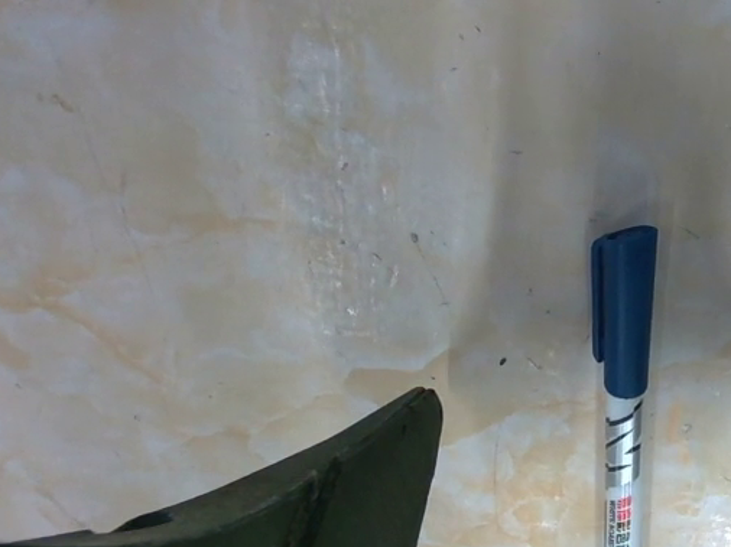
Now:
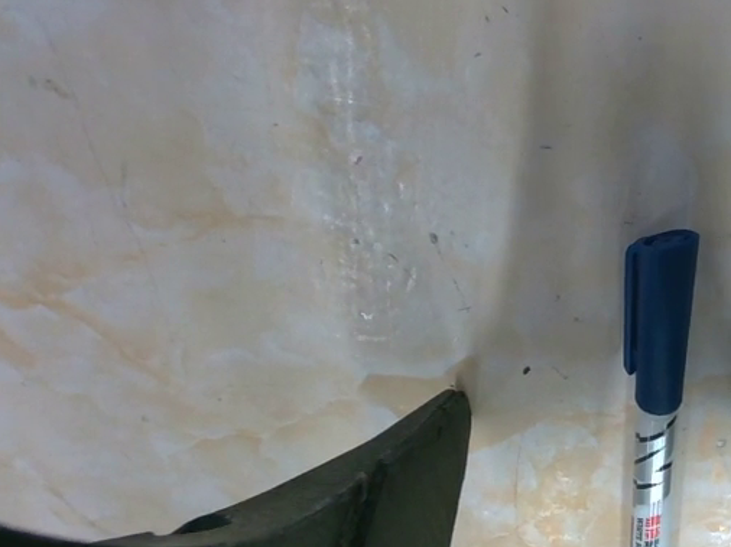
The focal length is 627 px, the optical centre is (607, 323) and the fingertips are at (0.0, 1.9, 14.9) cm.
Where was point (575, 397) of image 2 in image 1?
[549, 386]
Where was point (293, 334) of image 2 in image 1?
[282, 331]
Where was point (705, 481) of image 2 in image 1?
[673, 465]
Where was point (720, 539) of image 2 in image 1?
[689, 521]
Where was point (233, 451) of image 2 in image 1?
[222, 447]
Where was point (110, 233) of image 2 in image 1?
[109, 237]
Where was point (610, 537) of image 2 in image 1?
[585, 523]
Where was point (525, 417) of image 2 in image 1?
[502, 407]
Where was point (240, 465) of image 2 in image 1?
[229, 461]
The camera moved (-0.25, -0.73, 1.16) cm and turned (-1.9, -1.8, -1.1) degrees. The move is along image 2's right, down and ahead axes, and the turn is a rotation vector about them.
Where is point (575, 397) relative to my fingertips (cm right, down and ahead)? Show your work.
Match in image 1: (549, 386)
Lens distortion: small
Without the rotation = (549, 386) rotated by (1.9, 1.8, 1.1) degrees = (568, 364)
Parallax in y = 364 - 397 = -33 px
Pixels from centre = 364 - 323 = 41 px
Depth = (focal length * move down - pixels from centre * move ahead) / parallax = (627 * (-0.73) - 41 * 1.16) / (-33) = (-457.71 - 47.56) / (-33) = -505.27 / (-33) = 15.3 cm
Right of the camera = (x - centre x) * depth / focal length = (575 - 607) * 15.3 / 627 = -0.8 cm
Down from the camera = (y - centre y) * depth / focal length = (397 - 323) * 15.3 / 627 = 1.8 cm
Offset = (right, down, depth) - fingertips = (-0.8, 1.8, 15.3) - (0.0, 1.9, 14.9) = (-0.8, -0.1, 0.4) cm
Between the fingers? yes
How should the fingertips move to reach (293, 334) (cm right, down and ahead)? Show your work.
Match in image 1: (282, 331)
Lens distortion: small
Without the rotation = (282, 331) rotated by (1.9, 1.8, 1.1) degrees = (307, 304)
Parallax in y = 304 - 334 = -30 px
Pixels from centre = 304 - 323 = -19 px
Depth = (focal length * move down - pixels from centre * move ahead) / parallax = (627 * (-0.73) - (-19) * 1.16) / (-30) = (-457.71 - (-22.04)) / (-30) = -435.67 / (-30) = 14.5 cm
Right of the camera = (x - centre x) * depth / focal length = (293 - 607) * 14.5 / 627 = -7.3 cm
Down from the camera = (y - centre y) * depth / focal length = (334 - 323) * 14.5 / 627 = 0.3 cm
Offset = (right, down, depth) - fingertips = (-7.3, 0.3, 14.5) - (0.0, 1.9, 14.9) = (-7.3, -1.6, -0.4) cm
Between the fingers? no
